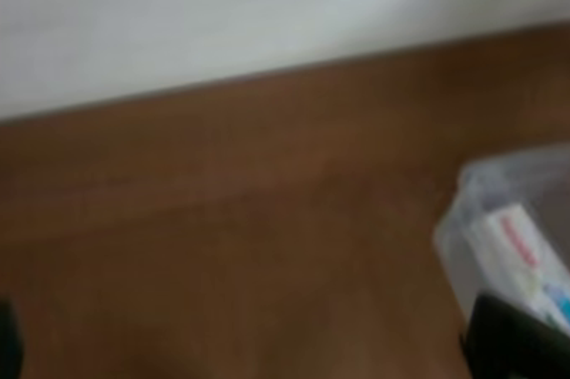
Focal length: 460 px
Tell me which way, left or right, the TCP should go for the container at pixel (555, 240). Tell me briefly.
To grasp the container at pixel (555, 240), the jaws have to slide right.
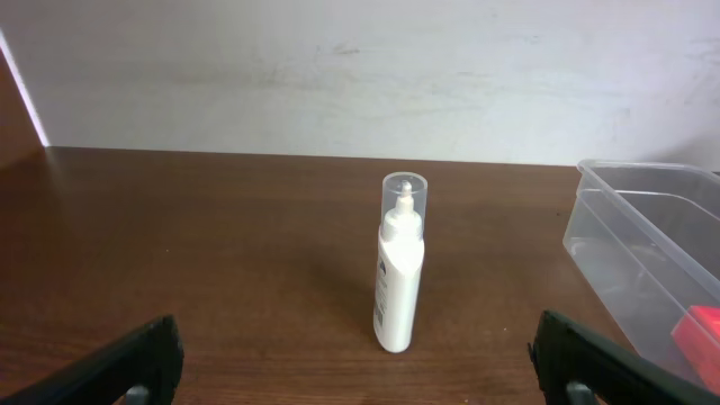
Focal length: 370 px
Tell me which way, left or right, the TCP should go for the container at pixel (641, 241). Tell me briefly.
To grasp the container at pixel (641, 241), the jaws have to slide right.
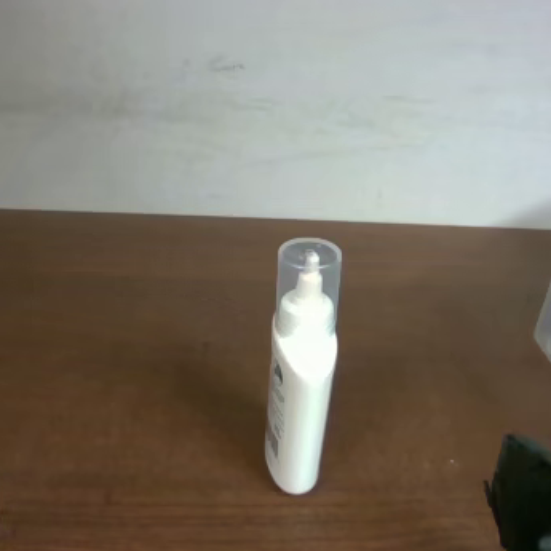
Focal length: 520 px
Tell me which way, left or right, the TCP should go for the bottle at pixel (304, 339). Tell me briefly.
To grasp the bottle at pixel (304, 339), the jaws have to slide right.
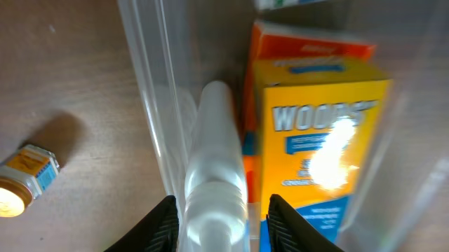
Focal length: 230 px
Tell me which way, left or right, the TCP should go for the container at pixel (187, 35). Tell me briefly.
To grasp the container at pixel (187, 35), the jaws have to slide left.
